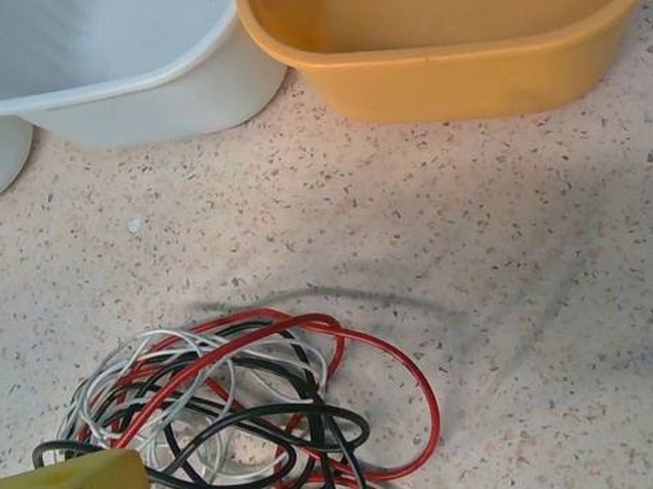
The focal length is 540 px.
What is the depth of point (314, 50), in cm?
26.4
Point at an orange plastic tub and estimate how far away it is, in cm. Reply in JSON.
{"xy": [408, 30], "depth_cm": 26.7}
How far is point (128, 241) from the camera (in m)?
0.28
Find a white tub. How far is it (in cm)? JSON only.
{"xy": [108, 43], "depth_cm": 31.8}
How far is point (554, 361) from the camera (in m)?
0.21
